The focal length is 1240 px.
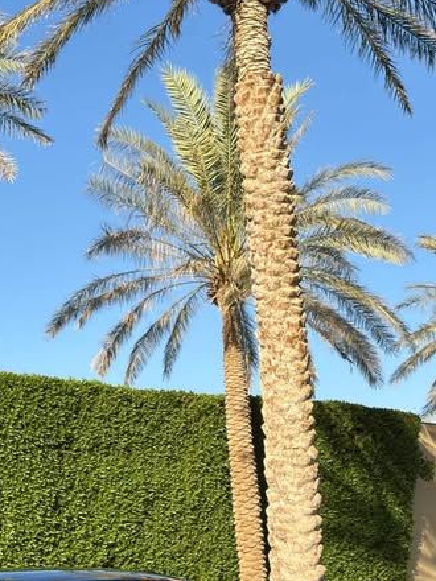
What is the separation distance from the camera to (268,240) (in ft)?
44.4

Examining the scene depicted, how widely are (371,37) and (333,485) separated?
35.7 ft

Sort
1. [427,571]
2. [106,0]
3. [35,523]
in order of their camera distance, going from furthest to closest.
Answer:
[427,571] > [35,523] > [106,0]

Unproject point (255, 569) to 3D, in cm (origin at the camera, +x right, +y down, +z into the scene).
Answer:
(66, 483, 2123)

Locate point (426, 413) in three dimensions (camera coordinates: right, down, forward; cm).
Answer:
(490, 291, 2932)

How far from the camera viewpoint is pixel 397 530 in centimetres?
2672

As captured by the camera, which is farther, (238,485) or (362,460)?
(362,460)

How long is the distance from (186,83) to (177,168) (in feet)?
4.86

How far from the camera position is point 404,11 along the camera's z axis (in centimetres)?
1680

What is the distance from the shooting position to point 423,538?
2938 centimetres

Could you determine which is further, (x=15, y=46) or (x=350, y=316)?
(x=350, y=316)

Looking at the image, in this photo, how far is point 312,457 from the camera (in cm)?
1275

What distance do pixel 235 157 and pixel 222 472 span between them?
5.63 m

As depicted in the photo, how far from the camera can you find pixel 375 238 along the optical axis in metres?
23.1

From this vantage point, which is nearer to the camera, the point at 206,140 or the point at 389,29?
the point at 389,29

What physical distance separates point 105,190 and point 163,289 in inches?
91.1

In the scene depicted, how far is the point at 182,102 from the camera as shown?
22.4m

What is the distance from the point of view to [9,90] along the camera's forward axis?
1825 centimetres

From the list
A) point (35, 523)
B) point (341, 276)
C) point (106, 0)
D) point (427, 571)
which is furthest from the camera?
point (427, 571)

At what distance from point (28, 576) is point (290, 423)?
6622mm

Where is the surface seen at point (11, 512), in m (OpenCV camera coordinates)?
(-3.19, 3.43, 18.88)

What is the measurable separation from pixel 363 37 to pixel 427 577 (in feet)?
52.6

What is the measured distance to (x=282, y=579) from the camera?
41.0 ft
